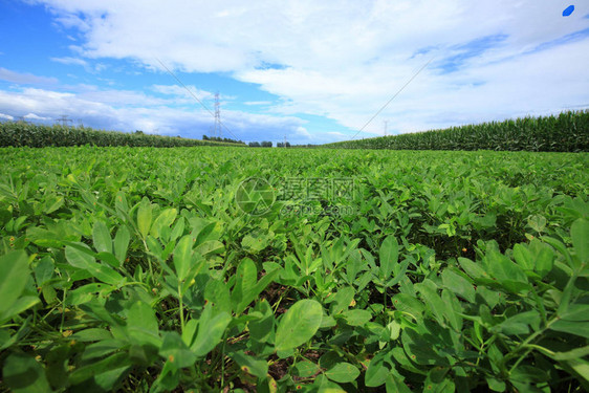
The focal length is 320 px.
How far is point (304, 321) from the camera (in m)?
0.304
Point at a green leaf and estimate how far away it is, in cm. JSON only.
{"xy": [100, 368], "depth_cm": 25.3}
